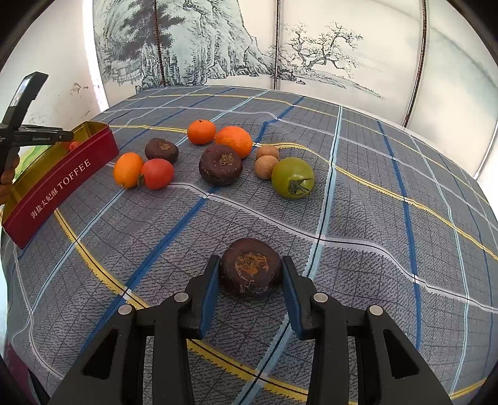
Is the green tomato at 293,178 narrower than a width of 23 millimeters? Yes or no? No
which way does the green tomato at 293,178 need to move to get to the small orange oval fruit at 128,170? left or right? Left
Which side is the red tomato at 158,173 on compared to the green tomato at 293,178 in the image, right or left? Left
